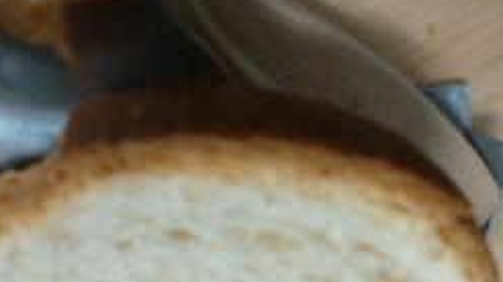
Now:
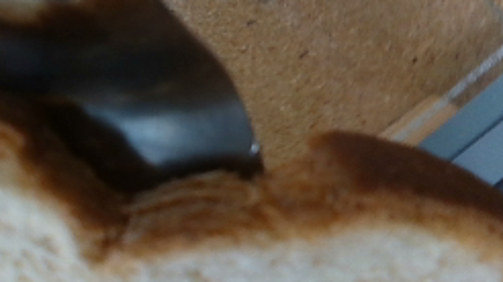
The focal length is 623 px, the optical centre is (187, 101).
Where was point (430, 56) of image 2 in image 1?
out of view
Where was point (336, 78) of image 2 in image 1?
out of view
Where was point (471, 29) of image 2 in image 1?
out of view
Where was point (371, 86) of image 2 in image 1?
out of view
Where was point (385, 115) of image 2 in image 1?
out of view
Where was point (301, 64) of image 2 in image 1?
out of view
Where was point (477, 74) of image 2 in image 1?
out of view
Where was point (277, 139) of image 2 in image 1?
out of view
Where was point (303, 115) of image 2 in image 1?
out of view
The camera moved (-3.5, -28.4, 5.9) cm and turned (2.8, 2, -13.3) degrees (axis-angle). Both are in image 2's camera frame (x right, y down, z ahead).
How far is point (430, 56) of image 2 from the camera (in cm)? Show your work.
Match in image 1: out of view, so can't triangulate
Depth by eye ≈ 24.9 cm
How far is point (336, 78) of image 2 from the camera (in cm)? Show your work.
Match in image 1: out of view, so can't triangulate
Depth by eye ≈ 25.1 cm
